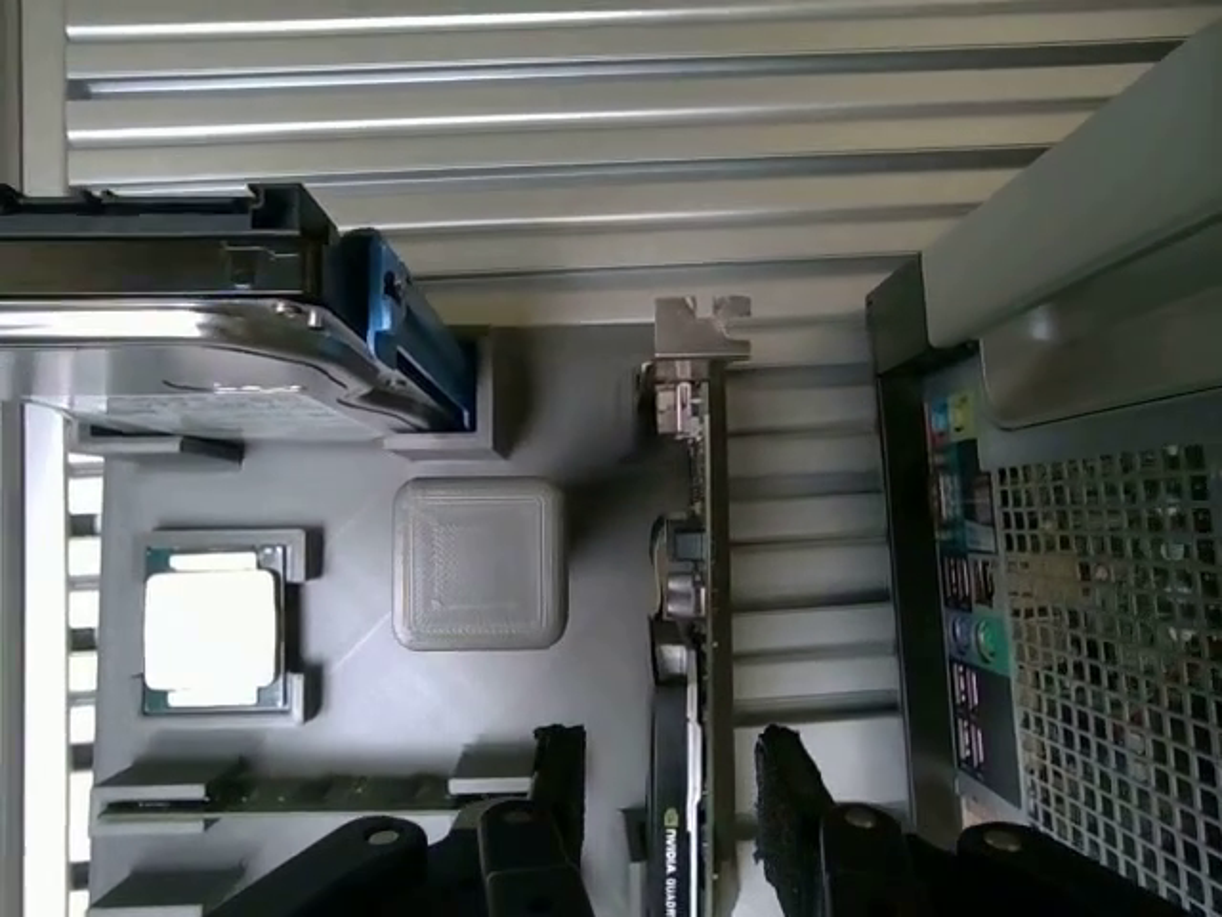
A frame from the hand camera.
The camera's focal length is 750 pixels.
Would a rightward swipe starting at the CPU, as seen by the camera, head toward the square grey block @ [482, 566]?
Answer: Yes.
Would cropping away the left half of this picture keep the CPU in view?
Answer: No.
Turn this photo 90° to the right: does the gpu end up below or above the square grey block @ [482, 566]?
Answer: Below.
